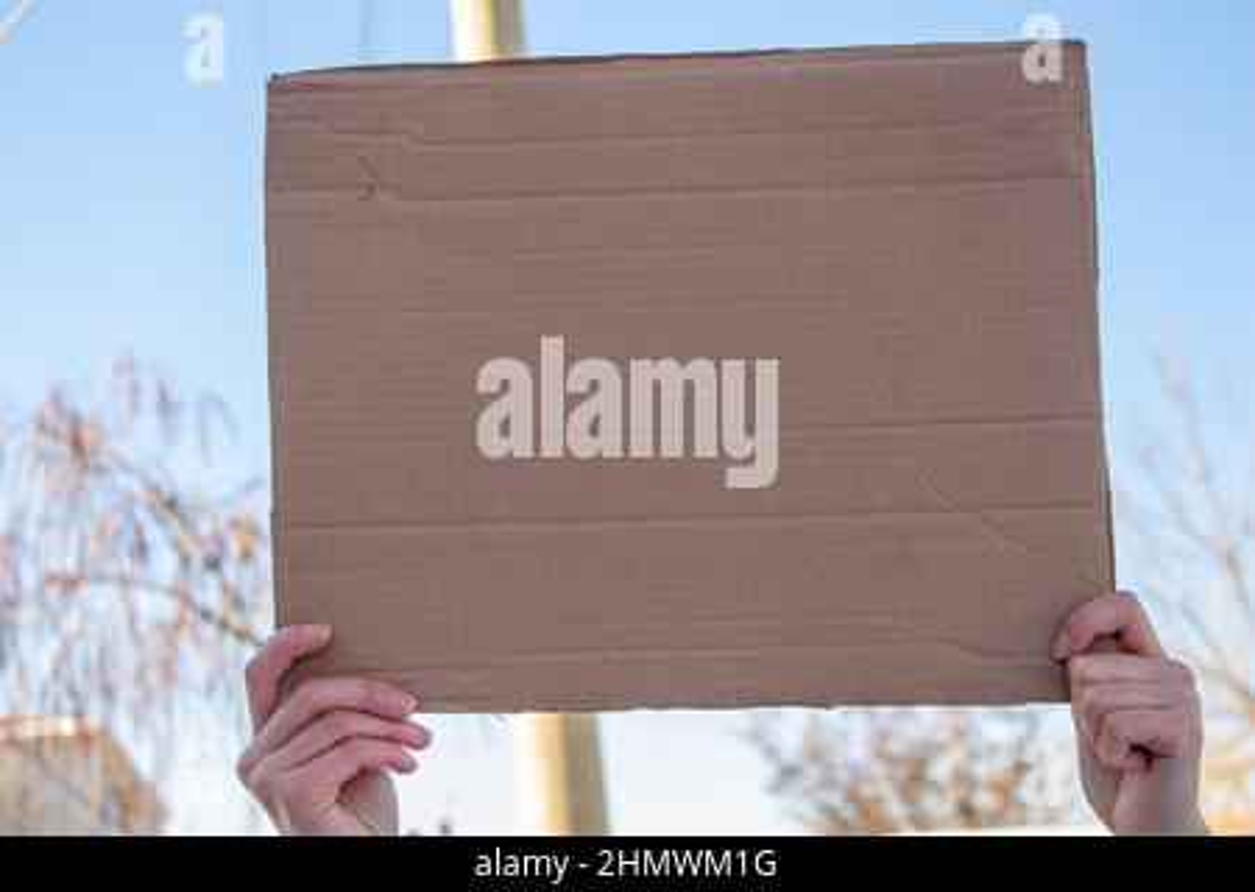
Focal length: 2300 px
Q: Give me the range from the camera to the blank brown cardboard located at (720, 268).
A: 121.0 cm.
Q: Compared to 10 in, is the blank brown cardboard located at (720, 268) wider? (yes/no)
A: Yes.
